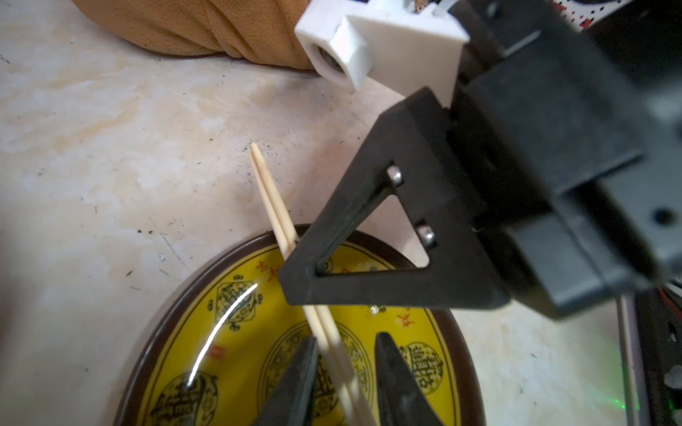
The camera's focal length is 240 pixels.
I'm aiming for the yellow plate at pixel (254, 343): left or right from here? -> Left
